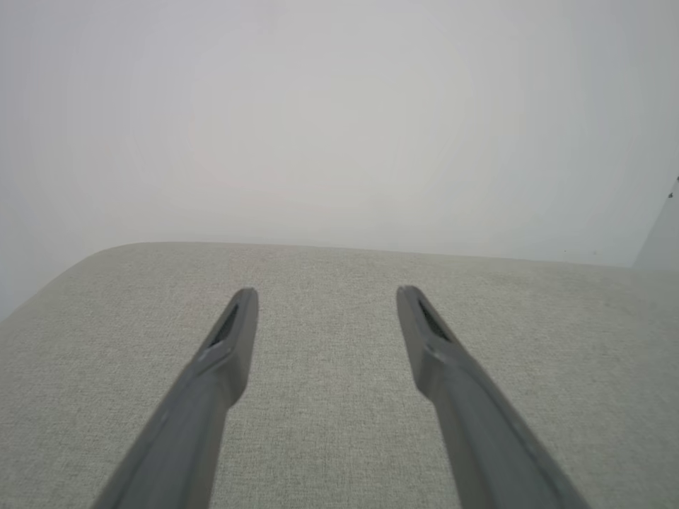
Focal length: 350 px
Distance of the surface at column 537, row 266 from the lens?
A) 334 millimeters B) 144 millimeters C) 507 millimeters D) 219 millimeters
C) 507 millimeters
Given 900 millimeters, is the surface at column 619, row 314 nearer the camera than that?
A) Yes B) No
A) Yes
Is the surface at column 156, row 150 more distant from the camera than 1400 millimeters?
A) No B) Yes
A) No
